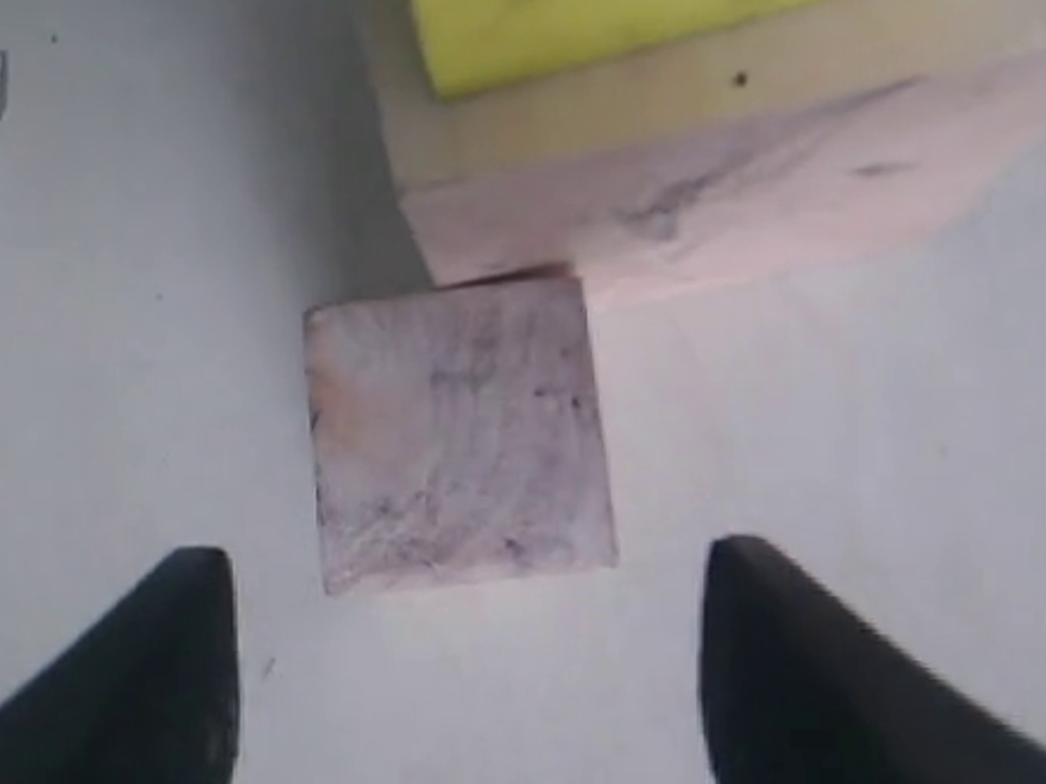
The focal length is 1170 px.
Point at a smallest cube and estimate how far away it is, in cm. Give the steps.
Location: (455, 414)
Edges: (439, 292), (471, 580)
Size in the image = √((471 − 439)² + (580 − 292)²) = 290 px
Actual size ≈ 3.8 cm
Distance = focal length × actual size ÷ size in the image = 1170 × 3.8 ÷ 290 = 15.3 cm
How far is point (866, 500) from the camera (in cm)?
18.6
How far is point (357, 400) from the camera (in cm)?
15.7
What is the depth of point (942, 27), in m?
0.121
